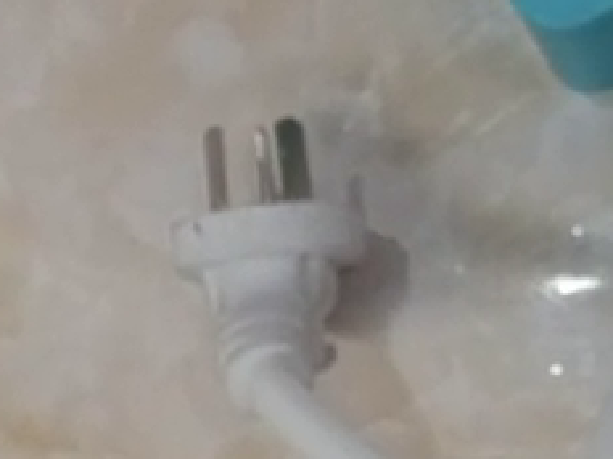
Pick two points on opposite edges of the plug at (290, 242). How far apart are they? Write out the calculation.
True size ≈ 2.8 cm
Endpoints: (201, 281), (354, 216)
Size in the image = √((354 - 201)² + (281 - 216)²) = 166 px
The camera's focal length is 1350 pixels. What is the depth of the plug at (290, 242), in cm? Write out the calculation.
Distance = focal length × true size / size in the image = 1350 × 2.8 / 166 = 22.8 cm
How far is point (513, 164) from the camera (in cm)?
23.6
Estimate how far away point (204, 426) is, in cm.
24.7
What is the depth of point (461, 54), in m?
0.248
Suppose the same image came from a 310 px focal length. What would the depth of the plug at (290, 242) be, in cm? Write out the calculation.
Distance = focal length × true size / size in the image = 310 × 2.8 / 166 = 5.2 cm
